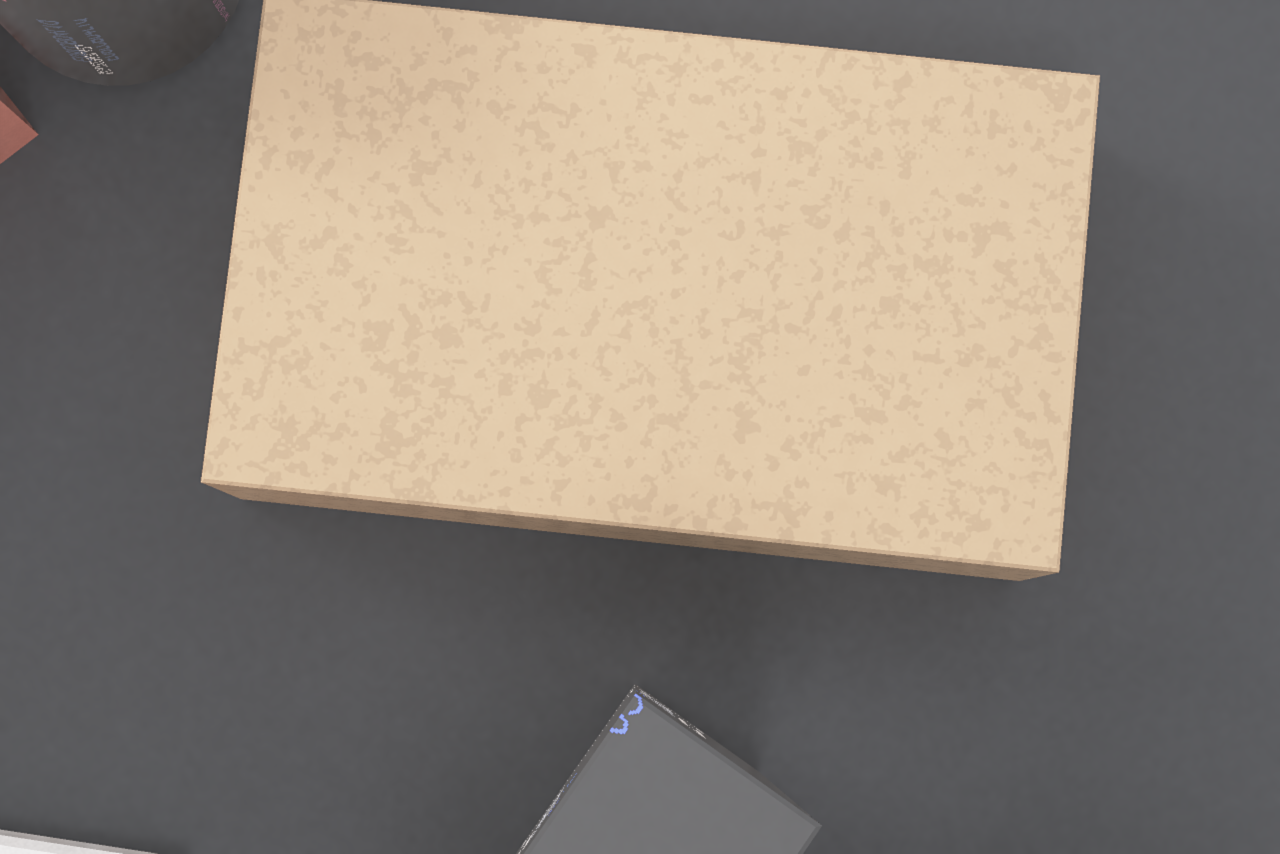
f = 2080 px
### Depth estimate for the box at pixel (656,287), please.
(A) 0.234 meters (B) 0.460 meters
B

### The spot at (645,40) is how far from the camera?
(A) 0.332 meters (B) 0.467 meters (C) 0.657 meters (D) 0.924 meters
B

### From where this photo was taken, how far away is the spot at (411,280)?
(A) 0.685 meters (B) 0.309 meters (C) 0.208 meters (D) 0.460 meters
D

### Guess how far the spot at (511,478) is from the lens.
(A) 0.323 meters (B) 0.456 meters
B

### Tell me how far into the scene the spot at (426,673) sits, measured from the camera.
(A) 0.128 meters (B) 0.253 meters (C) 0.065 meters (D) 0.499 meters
D

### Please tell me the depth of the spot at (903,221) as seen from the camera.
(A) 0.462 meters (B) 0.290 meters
A

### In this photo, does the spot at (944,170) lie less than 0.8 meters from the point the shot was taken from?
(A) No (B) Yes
B

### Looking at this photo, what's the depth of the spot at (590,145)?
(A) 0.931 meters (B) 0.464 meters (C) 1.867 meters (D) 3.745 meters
B

